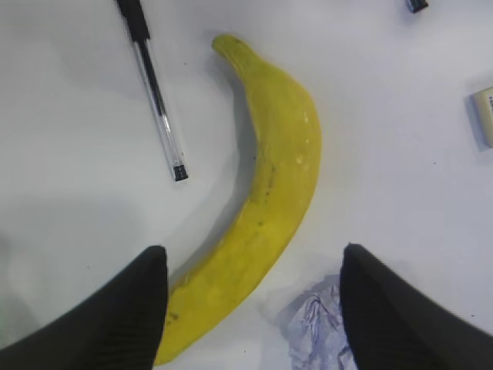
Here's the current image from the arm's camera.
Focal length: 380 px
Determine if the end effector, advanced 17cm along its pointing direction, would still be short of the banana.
no

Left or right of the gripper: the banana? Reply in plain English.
The answer is right.

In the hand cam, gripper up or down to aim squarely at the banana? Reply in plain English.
It's up.

